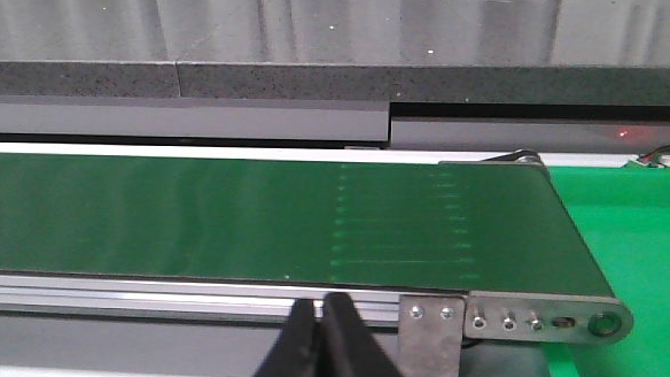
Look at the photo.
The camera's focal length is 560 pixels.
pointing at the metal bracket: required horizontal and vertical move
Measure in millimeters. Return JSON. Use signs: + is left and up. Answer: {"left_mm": -59, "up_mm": -115}
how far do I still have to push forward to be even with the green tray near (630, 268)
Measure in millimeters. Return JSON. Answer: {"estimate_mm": 270}
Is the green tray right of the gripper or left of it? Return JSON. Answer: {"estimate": "right"}
